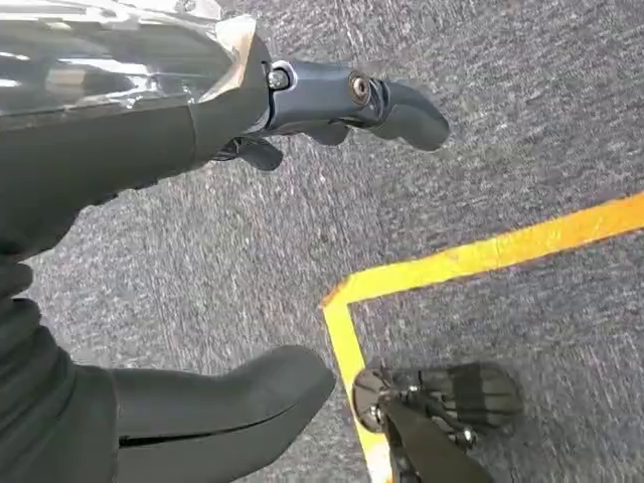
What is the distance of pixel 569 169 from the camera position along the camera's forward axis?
1.796 ft

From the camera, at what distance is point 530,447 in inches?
21.28

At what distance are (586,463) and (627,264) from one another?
0.815 ft

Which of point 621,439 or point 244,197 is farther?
point 244,197

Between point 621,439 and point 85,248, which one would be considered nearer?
point 621,439

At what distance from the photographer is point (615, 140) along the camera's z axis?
1.739ft

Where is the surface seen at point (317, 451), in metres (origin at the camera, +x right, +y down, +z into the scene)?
(-0.006, 0.312, 0.646)

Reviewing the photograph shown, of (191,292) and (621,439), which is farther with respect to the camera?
(191,292)

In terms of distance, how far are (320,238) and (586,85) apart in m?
0.411

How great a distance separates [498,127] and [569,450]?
42.2 centimetres

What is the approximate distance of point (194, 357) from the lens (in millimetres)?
735

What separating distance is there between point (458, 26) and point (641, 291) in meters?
0.423

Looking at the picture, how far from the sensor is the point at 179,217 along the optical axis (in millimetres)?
766

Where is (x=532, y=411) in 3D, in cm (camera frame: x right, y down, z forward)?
(26.8, 21.6, 54.3)

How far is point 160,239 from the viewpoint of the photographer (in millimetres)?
778

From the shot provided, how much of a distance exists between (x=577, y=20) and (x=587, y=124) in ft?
0.456

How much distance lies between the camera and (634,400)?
503 millimetres

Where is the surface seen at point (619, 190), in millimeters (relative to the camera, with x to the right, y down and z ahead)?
(366, -63, 524)

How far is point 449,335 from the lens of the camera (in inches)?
23.12

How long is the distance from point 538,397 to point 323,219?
379mm

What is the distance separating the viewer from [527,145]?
0.568 metres
